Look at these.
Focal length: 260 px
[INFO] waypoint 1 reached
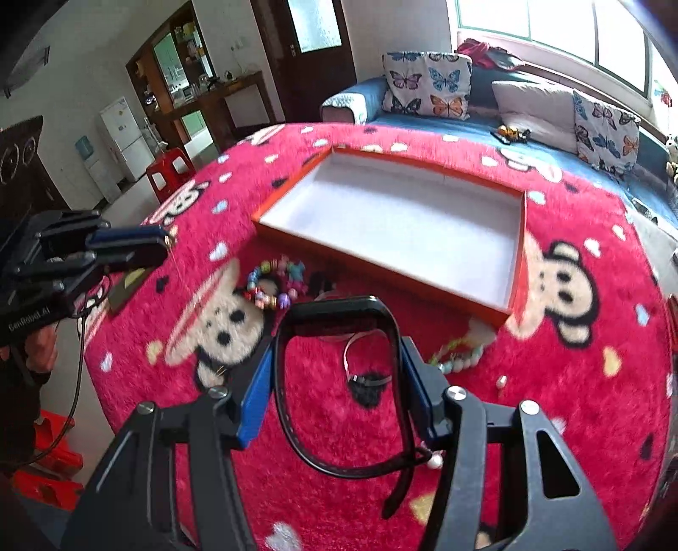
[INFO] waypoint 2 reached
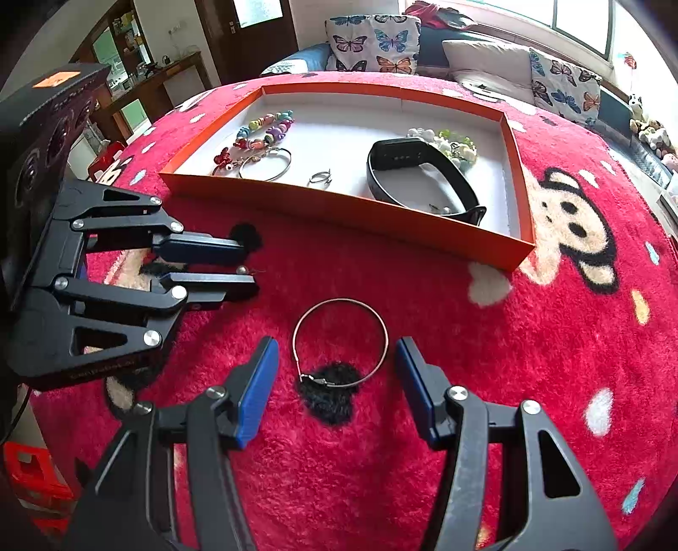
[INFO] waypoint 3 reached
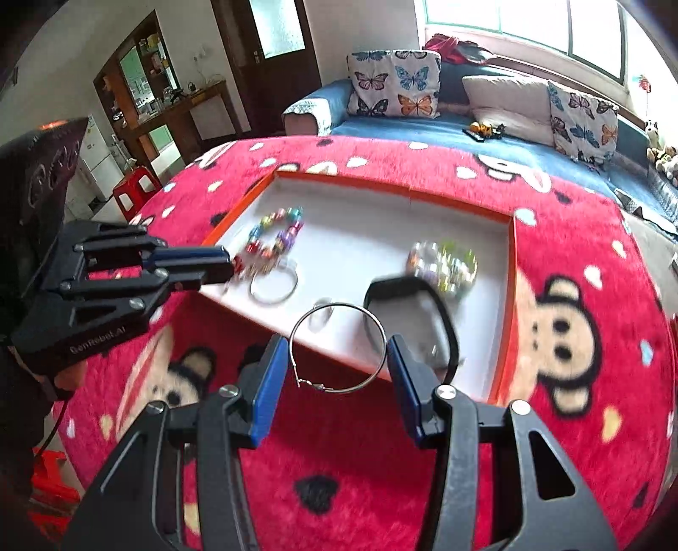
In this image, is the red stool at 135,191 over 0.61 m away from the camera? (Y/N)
Y
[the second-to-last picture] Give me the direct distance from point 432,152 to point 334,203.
Best guess: 0.094 m.
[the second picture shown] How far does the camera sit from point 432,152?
0.173 m from the camera.
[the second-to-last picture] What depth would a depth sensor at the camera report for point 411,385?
Maybe 0.091 m.
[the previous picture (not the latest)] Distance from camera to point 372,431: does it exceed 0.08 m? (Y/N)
Y
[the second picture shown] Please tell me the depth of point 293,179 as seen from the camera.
0.195 m.
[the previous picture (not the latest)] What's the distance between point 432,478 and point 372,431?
Estimated: 0.038 m.
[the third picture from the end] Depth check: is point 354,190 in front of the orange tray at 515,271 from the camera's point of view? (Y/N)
N
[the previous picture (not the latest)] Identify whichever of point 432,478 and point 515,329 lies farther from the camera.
That would be point 515,329.
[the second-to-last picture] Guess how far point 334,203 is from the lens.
0.148 m from the camera.
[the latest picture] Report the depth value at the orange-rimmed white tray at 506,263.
It's 0.206 m away.
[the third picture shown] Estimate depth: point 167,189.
About 0.457 m.
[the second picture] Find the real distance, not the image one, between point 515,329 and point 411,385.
Just about 0.076 m.
